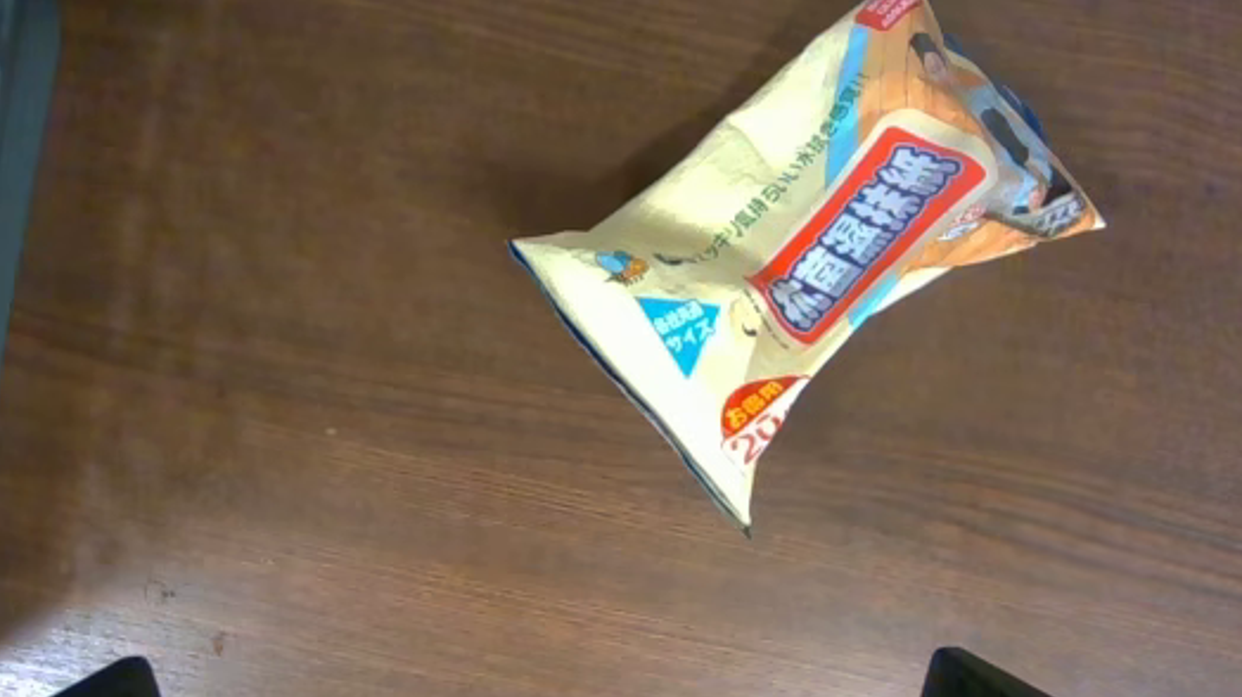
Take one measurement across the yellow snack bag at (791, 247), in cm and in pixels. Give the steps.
True size ~ 18.4 cm
Opposite edges: (625, 389), (989, 79)
Size in the image = sqrt((989 - 625)**2 + (389 - 79)**2) = 478 px
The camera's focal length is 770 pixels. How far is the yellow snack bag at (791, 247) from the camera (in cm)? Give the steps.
Distance = focal length * true size / size in the image = 770 * 18.4 / 478 = 29.6 cm
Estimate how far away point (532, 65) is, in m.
0.324
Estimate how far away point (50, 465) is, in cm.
33.7
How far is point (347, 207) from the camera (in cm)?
32.9
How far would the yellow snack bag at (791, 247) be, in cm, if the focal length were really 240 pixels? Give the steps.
Distance = focal length * true size / size in the image = 240 * 18.4 / 478 = 9.2 cm
